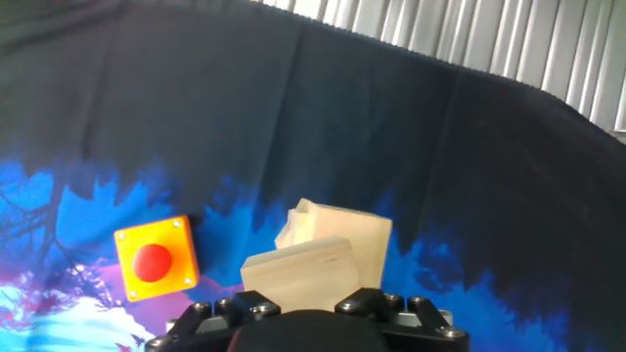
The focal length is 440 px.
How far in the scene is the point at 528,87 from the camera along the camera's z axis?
60.6 centimetres

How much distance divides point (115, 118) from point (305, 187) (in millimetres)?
246

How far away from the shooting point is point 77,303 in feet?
1.74

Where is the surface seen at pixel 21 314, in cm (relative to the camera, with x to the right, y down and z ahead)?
(-34.7, 16.8, 52.0)

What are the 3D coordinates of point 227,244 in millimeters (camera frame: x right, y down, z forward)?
(-111, 91, 553)

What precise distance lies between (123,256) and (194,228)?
93 mm

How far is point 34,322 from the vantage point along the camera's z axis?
522 millimetres

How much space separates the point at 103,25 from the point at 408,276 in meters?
0.49

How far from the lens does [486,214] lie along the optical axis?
0.59 m

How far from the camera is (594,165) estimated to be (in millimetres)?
615

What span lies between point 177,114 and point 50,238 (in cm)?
20.8

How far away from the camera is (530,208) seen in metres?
0.60

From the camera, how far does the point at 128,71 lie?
54.3cm

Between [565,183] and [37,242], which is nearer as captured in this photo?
[37,242]

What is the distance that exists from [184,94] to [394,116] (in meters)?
0.27

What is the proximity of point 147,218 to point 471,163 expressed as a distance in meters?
0.42

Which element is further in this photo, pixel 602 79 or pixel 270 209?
pixel 602 79

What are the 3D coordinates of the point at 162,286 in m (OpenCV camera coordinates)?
(-0.166, 0.124, 0.482)

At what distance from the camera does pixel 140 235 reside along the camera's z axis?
48.1 cm

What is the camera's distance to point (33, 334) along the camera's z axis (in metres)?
0.52

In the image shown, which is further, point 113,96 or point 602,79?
point 602,79
